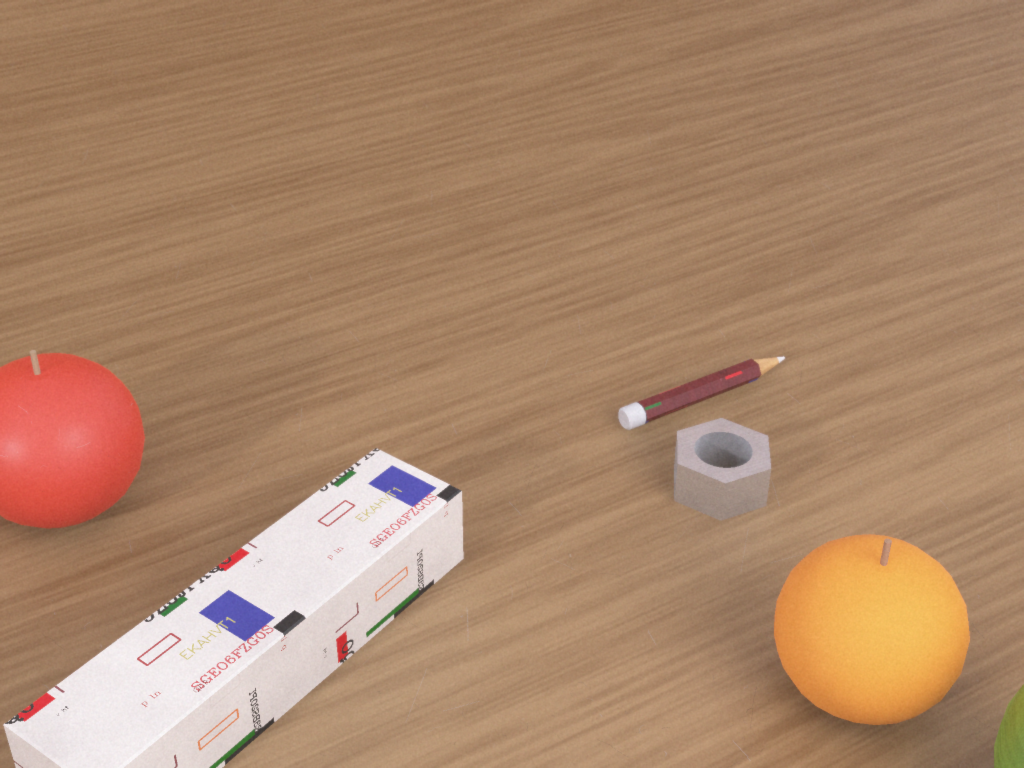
Q: For this image, determine the depth of the pencil @ x=694, y=392. Report lengths in mm. Leave out the unit.
A: 674
Q: How far back from the lens is the spot at x=661, y=405 (mm)? Leave out the unit.
A: 666
Q: how about the nut @ x=718, y=483, is it farther than 890 millimetres from the camera
(yes/no)
A: No
Q: Depth estimate for the spot at x=515, y=89, please. Report lengths in mm. Leave out the unit.
A: 958
